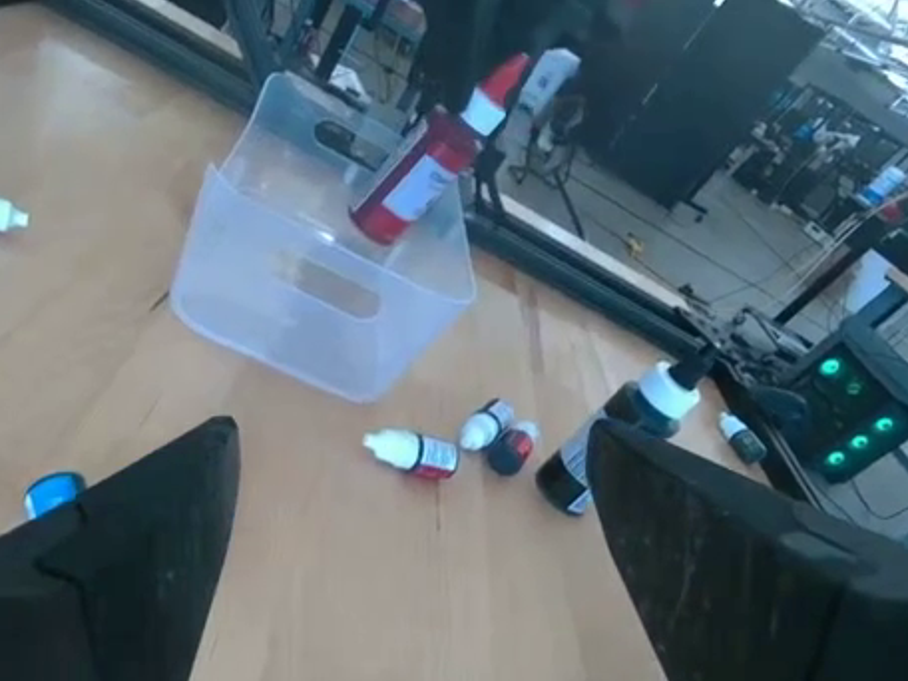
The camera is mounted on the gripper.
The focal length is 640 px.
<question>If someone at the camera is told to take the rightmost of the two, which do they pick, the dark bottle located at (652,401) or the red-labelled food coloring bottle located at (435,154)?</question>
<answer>the dark bottle</answer>
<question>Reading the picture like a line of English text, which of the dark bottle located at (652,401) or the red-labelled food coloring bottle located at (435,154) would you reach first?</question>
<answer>the red-labelled food coloring bottle</answer>
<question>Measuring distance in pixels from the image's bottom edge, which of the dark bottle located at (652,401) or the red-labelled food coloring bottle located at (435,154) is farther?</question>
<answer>the red-labelled food coloring bottle</answer>
